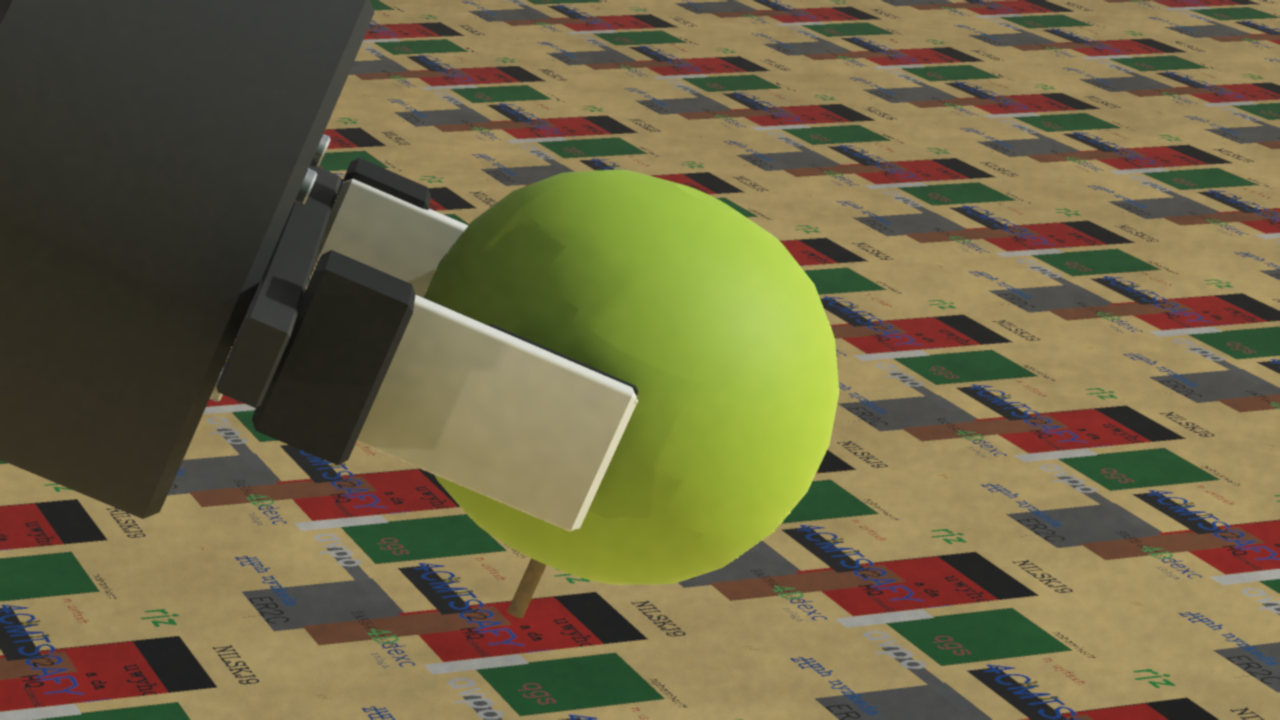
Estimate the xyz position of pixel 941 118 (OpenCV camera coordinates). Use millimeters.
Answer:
(196, -157, 2199)

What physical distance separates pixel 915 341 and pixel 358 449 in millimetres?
332

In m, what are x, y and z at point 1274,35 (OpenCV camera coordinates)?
(0.475, -0.243, 2.533)

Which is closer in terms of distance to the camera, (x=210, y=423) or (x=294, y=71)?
(x=294, y=71)

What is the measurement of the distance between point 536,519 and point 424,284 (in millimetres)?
64

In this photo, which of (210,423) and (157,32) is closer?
(157,32)

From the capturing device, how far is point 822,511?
1.42 meters

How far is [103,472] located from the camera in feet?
1.52

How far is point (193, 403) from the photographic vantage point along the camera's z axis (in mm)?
450

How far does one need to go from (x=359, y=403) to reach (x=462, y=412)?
0.69 inches

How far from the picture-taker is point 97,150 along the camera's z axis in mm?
442

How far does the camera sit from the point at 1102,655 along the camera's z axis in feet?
4.16

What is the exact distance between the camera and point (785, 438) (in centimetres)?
47.1

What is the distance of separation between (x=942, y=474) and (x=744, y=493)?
1.01m

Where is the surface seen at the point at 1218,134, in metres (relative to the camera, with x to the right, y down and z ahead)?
(0.373, -0.145, 2.181)

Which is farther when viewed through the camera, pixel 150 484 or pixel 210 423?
pixel 210 423

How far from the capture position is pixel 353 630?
1.26 metres

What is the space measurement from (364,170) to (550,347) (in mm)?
73

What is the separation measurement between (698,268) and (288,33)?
6.4 centimetres

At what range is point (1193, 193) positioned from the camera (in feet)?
6.61

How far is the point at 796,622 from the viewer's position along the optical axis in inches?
50.76
